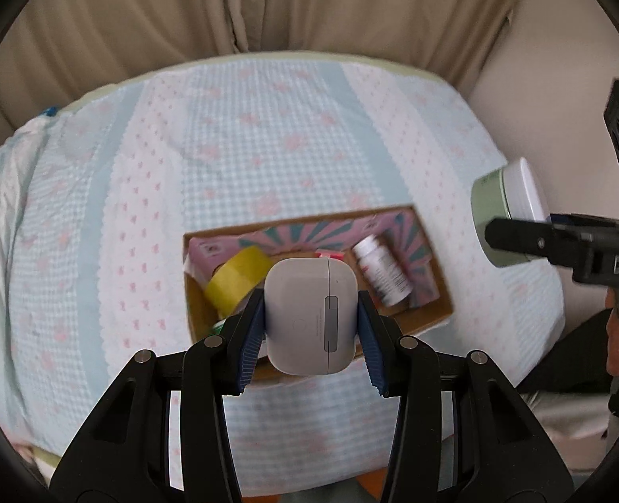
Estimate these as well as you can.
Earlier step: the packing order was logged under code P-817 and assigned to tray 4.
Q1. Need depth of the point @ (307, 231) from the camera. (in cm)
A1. 31.4 cm.

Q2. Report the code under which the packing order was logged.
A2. The packing order was logged under code P-817.

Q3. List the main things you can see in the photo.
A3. box, white case, bottle, yellow object, green and white container, bed sheet, black grippers, curtain

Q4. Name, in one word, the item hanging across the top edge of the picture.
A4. curtain

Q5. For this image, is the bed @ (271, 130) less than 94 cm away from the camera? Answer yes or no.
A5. Yes.

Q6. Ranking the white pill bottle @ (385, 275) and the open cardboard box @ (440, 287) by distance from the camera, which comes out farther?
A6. The white pill bottle.

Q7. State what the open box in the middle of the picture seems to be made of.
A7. It seems to be made of cardboard.

